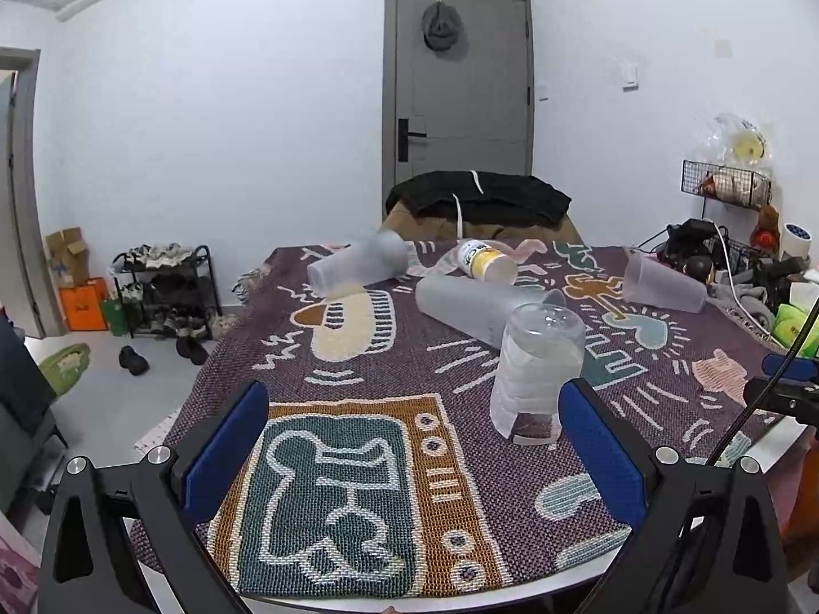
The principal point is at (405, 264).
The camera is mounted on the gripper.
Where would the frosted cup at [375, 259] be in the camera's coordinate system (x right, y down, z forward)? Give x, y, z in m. (-0.058, -0.030, 0.550)
